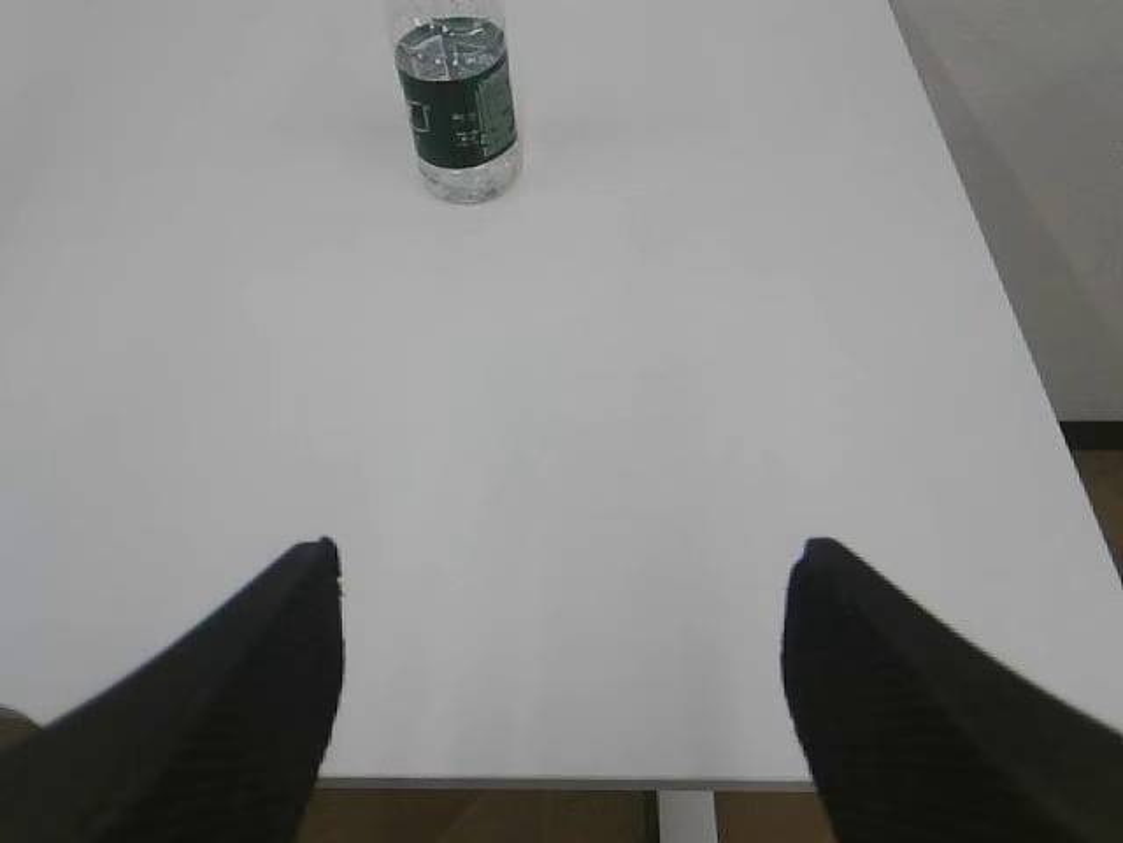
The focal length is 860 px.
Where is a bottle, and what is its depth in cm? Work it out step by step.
Location: (450, 43)
Endpoints: (407, 105), (510, 91)
Size in the image = √((510 − 407)² + (105 − 91)²) = 104 px
Real size ≈ 5.4 cm
Depth = focal length × real size / size in the image = 860 × 5.4 / 104 = 44.7 cm
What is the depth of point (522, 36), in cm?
59.0
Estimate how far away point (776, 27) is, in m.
0.585
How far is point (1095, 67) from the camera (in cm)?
74.7
